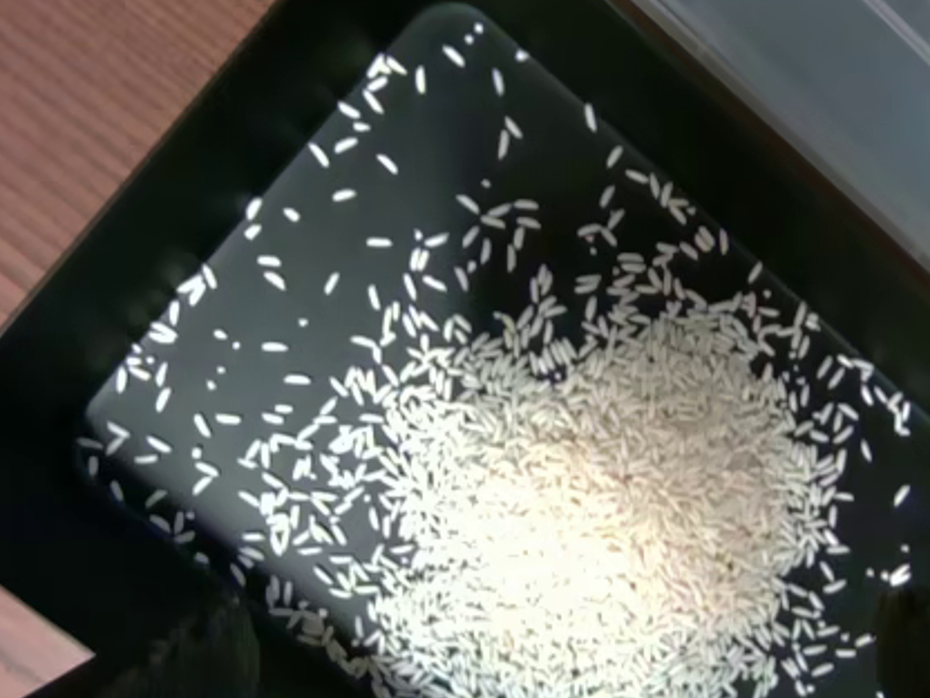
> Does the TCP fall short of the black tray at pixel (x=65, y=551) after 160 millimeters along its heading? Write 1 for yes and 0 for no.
0
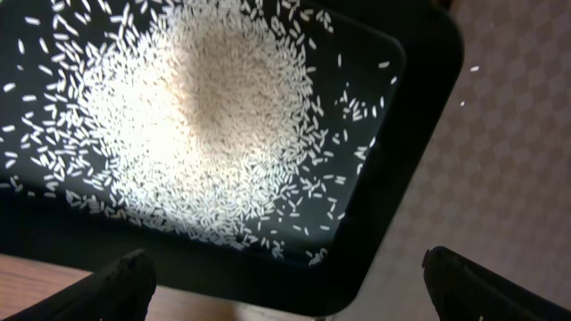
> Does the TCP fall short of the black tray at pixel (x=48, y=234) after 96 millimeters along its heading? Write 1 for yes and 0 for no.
0
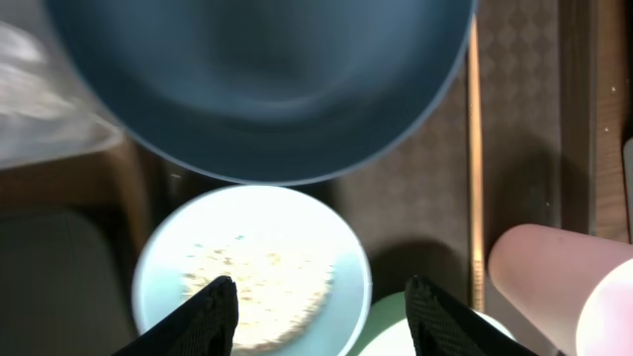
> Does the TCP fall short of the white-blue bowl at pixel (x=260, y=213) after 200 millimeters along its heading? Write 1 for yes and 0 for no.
0
